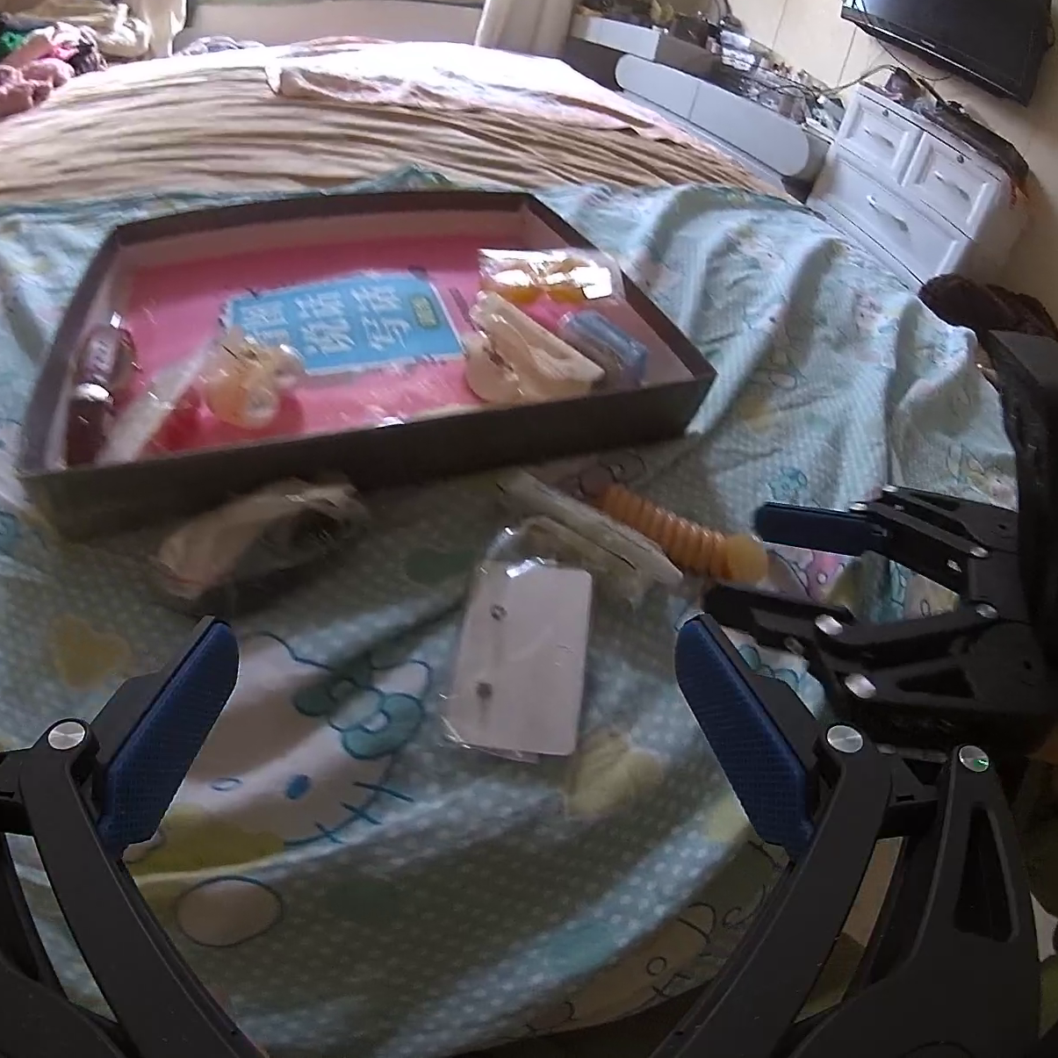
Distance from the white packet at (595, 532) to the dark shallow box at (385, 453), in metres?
That's roughly 0.080 m.
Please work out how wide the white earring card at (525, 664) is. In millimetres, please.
41 mm or so.
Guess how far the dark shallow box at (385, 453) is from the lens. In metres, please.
Its depth is about 0.193 m.
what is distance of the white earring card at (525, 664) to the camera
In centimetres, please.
It's about 15.8 cm away.
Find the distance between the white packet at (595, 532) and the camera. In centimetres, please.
It's roughly 18.5 cm from the lens.
